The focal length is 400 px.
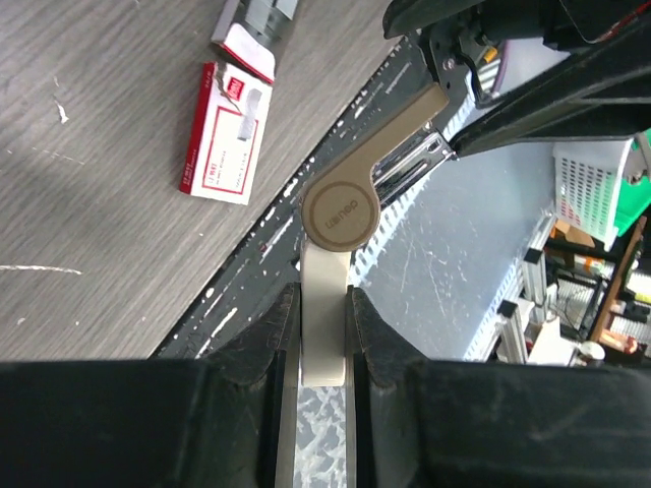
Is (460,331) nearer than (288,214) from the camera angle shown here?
No

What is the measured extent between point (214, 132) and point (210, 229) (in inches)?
2.30

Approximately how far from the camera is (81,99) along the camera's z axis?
0.171 metres

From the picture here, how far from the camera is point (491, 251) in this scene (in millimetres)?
580

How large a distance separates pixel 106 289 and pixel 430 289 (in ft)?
1.161

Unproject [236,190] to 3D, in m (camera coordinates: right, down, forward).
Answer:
(-0.050, -0.031, 0.223)

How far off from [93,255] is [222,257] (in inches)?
2.89

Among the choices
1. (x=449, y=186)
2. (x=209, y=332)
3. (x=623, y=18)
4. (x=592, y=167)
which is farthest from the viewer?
(x=592, y=167)

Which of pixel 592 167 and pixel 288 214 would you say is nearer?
pixel 288 214

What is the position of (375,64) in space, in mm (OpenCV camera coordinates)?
(38, -137, 300)

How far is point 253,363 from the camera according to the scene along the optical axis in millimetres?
74

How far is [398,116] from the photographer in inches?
4.98

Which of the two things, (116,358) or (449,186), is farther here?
(449,186)

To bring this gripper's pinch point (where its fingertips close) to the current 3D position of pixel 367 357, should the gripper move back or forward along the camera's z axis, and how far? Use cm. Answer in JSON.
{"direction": "back", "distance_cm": 6.9}

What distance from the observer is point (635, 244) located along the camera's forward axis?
2718 millimetres

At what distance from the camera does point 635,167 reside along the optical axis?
579 mm

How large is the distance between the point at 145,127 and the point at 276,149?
0.271ft

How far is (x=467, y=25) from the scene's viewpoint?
14.06 inches

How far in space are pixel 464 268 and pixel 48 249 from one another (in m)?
0.460

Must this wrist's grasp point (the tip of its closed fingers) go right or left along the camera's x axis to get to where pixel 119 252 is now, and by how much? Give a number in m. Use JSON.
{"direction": "left", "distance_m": 0.102}

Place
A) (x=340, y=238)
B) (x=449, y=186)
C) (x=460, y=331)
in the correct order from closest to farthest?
(x=340, y=238), (x=449, y=186), (x=460, y=331)

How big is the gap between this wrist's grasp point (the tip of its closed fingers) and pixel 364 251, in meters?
0.202

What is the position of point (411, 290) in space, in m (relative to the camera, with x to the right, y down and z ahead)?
(0.092, 0.048, 0.429)

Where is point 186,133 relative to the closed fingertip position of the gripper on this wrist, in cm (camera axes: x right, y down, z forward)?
(-7.1, -7.6, 5.9)

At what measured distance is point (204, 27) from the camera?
0.201m

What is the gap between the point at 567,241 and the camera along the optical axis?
2.920 meters

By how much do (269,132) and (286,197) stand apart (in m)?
0.045
